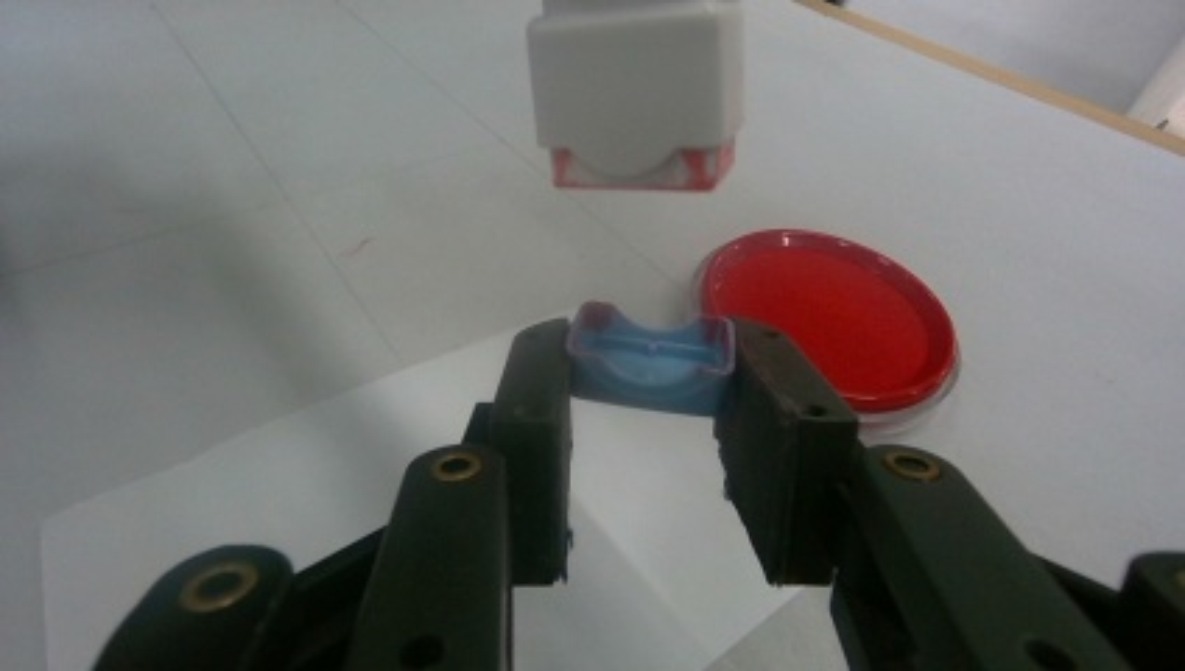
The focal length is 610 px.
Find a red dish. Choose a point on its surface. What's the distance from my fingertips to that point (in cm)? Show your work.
Where the fingertips would meet: pixel (639, 381), depth: about 11.2 cm
Red dish: pixel (831, 320), depth: about 17.9 cm
Forward = object depth - fingertip depth = 17.9 - 11.2 = 6.7 cm
Right of the fingertips: about 6.2 cm
Down from the fingertips: about -1.3 cm
Straight-line distance = sqrt(forward^2 + right^2 + down^2) = sqrt(6.7^2 + 6.2^2 + (-1.3)^2) = 9.2 cm
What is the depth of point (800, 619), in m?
0.131
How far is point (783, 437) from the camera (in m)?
0.072
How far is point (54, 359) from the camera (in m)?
0.164
